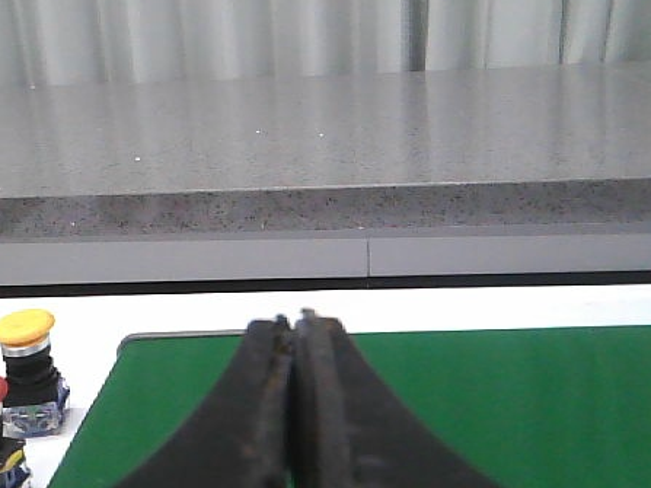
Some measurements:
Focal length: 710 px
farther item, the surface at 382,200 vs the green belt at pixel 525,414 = the surface at 382,200
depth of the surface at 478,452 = 32.5 centimetres
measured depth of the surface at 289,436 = 10.0 centimetres
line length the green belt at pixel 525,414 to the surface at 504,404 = 1.1 centimetres
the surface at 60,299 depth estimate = 63.8 centimetres
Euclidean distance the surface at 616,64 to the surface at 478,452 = 101.4 centimetres
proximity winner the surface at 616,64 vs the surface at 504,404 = the surface at 504,404
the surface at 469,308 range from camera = 59.6 centimetres
